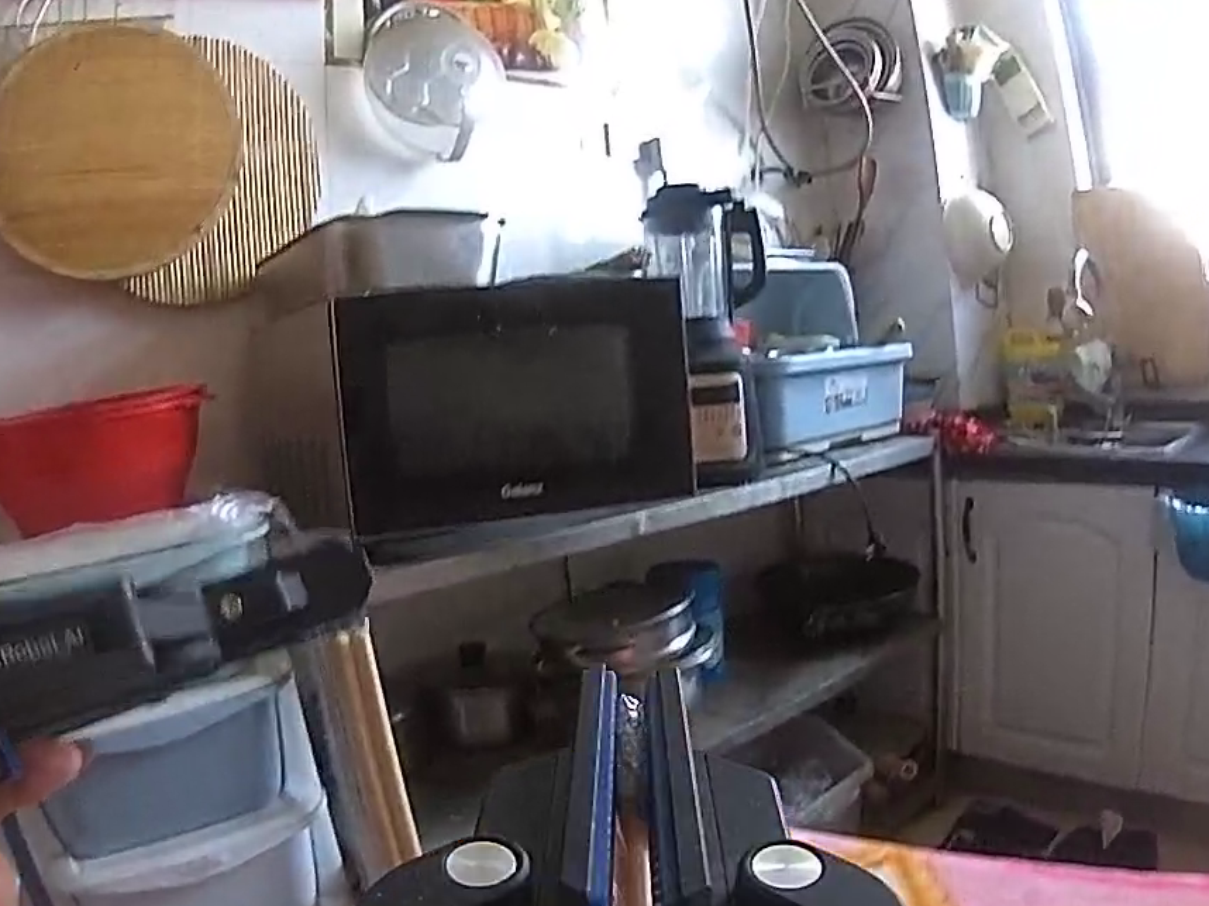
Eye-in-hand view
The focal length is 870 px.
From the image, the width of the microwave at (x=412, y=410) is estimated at 25.4cm.
